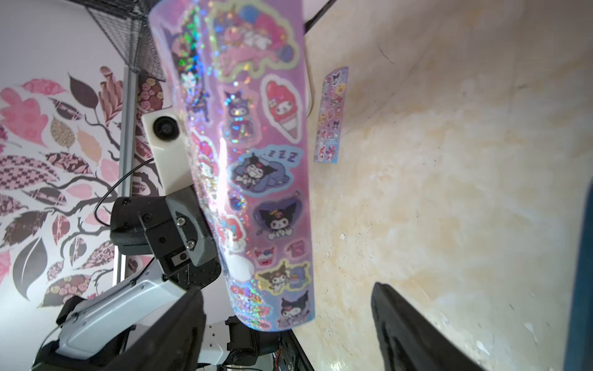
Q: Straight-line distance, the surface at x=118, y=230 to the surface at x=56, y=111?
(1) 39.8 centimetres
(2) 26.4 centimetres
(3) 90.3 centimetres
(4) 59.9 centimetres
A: 4
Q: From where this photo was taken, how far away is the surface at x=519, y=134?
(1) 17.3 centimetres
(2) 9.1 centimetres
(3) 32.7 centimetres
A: 1
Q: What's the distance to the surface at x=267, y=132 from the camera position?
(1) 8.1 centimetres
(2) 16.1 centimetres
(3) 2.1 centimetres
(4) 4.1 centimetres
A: 1
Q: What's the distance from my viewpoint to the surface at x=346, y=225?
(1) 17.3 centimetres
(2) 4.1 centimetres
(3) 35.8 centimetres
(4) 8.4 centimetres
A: 3
